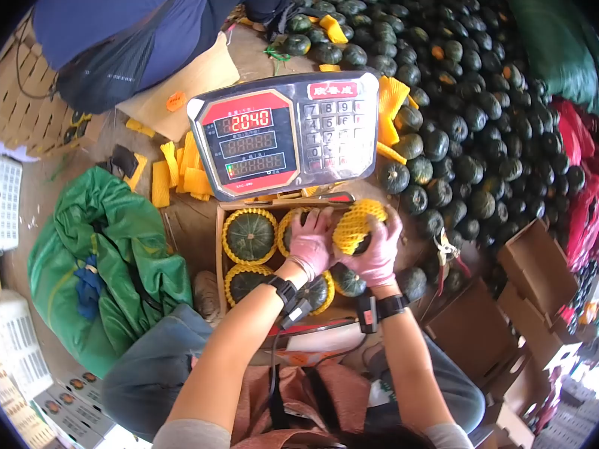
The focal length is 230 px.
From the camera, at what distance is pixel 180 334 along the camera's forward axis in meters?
0.404

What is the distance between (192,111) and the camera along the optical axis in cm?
23.0

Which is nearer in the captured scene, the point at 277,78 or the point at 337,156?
the point at 277,78

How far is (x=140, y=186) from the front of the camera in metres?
0.606

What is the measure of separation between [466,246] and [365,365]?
55.1cm

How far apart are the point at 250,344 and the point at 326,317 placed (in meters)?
0.217

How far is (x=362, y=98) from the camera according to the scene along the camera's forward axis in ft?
0.816

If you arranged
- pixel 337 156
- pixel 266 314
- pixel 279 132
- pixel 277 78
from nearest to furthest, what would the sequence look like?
1. pixel 277 78
2. pixel 279 132
3. pixel 337 156
4. pixel 266 314

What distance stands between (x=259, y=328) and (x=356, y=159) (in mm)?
287

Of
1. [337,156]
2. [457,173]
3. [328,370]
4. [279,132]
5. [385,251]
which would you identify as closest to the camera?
[279,132]

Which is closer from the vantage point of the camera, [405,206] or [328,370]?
[328,370]

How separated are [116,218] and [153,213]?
122 mm

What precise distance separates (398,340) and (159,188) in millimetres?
708

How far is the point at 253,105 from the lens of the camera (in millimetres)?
239

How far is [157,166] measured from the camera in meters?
0.596

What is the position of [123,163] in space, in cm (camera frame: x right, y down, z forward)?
(-57.9, -20.3, 57.1)

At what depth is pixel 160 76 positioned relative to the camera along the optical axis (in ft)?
1.106

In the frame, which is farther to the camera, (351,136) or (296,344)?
(296,344)

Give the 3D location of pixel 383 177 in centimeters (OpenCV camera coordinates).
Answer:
(23.4, -13.2, 60.1)

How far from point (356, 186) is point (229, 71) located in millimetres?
539

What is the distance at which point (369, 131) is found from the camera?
0.280m

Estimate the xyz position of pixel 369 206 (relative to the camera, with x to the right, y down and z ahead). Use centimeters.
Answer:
(12.2, -3.1, 38.9)

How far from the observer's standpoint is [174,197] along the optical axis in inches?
24.36
